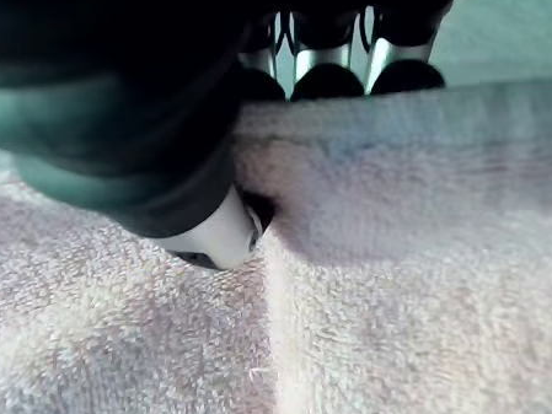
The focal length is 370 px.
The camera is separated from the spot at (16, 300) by 15 cm.
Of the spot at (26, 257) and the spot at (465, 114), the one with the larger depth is the spot at (26, 257).
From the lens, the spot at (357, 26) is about 15 cm away.
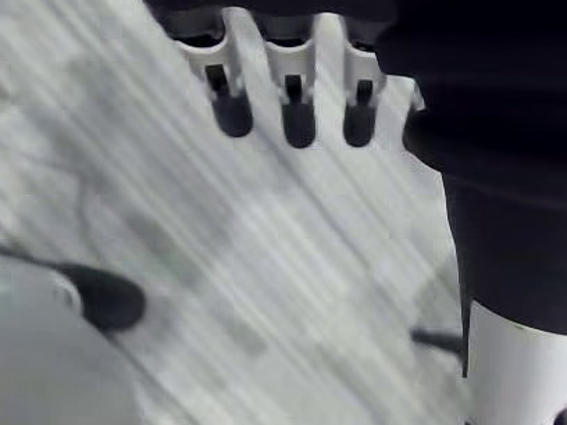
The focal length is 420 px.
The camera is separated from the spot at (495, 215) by 6 cm.
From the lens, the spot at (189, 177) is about 62 cm away.
